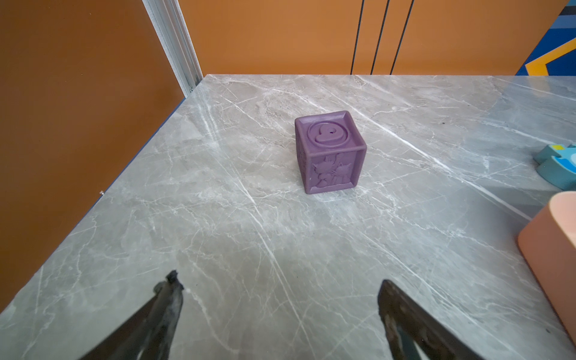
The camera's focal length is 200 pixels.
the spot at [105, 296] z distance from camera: 168 mm.
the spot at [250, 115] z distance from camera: 317 mm.
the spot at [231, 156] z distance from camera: 262 mm.
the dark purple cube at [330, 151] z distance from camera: 175 mm.
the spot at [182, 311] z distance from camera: 156 mm.
